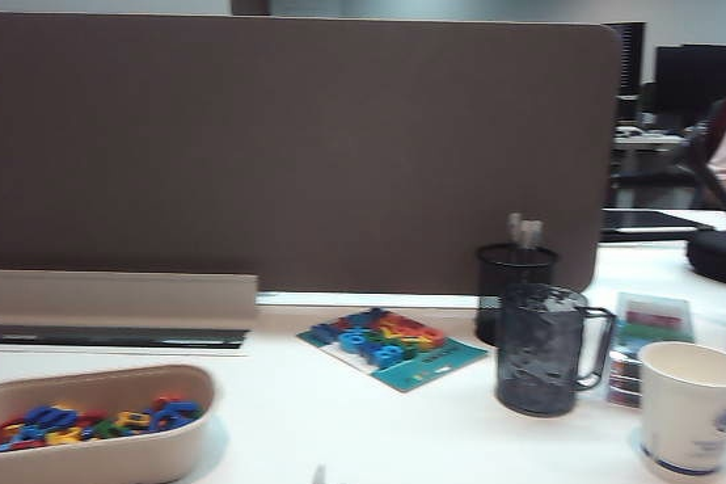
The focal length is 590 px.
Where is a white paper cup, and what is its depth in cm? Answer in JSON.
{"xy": [696, 384], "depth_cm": 39.9}
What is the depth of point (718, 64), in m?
3.73
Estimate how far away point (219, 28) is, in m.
0.66
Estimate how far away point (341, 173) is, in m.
0.70
